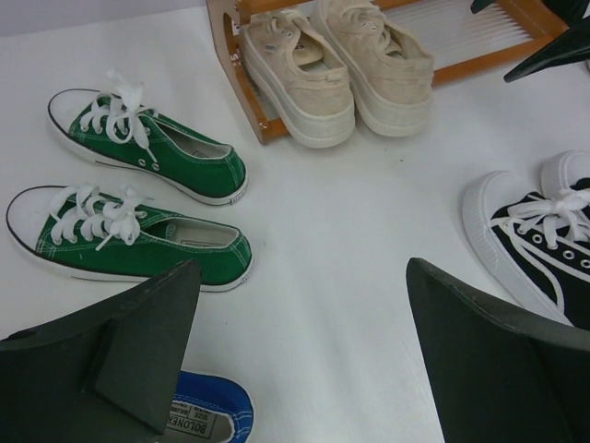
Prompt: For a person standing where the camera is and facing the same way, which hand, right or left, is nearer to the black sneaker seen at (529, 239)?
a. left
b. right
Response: b. right

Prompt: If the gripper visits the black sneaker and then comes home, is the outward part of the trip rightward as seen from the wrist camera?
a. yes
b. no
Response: a. yes

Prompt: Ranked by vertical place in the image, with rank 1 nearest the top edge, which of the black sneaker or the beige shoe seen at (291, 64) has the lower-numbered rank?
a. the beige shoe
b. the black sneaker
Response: a. the beige shoe

